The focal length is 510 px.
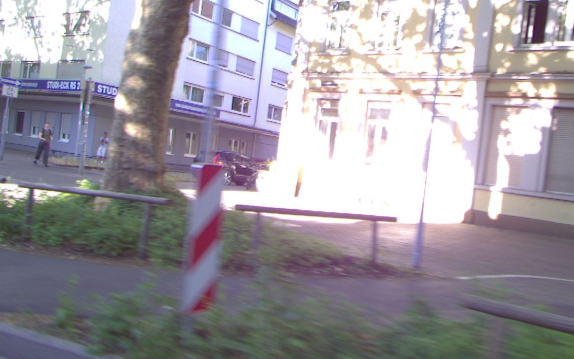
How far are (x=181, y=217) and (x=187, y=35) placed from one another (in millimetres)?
3336

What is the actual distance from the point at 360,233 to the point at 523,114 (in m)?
7.48

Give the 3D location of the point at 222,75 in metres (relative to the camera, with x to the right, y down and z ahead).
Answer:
(-4.39, -7.00, 36.54)

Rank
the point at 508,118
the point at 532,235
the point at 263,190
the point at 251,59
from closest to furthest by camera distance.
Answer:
1. the point at 532,235
2. the point at 508,118
3. the point at 263,190
4. the point at 251,59

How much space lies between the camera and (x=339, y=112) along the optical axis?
762 inches

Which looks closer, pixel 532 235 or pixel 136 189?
pixel 136 189

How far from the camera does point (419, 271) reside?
7553 millimetres

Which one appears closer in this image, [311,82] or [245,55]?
[311,82]

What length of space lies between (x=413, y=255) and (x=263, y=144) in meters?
31.6

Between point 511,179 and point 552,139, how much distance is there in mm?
1702

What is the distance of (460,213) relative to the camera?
627 inches

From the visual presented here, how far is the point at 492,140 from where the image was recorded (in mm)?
15763

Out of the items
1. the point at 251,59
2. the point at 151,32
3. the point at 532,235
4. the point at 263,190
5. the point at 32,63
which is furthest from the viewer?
the point at 251,59

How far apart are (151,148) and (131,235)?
253 centimetres

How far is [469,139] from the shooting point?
15.9 meters

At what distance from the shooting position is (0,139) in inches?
1432

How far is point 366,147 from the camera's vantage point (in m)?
18.9

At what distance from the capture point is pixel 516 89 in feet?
49.5

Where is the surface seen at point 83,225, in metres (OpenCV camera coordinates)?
(-2.64, 0.58, 7.10)

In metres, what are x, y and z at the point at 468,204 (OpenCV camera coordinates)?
(5.87, 0.78, 15.85)

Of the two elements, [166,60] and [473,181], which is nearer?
[166,60]

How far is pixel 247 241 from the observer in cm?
687

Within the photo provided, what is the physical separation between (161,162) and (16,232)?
2.65 meters
